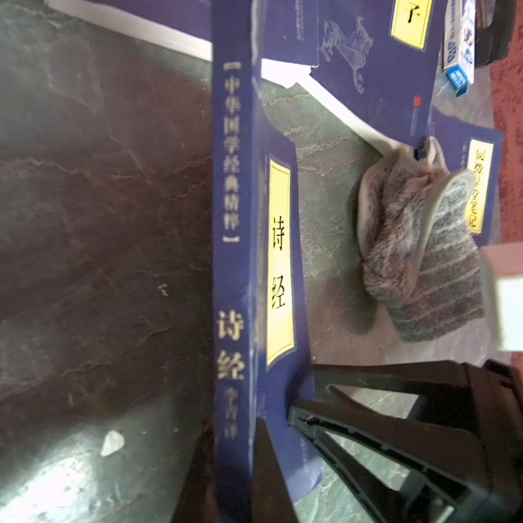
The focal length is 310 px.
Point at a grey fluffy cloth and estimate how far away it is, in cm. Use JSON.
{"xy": [420, 254], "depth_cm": 21.7}
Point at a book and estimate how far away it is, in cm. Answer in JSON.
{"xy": [163, 15], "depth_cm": 12.8}
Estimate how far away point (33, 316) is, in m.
0.11
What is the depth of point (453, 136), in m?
0.32
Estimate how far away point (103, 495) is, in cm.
11.8
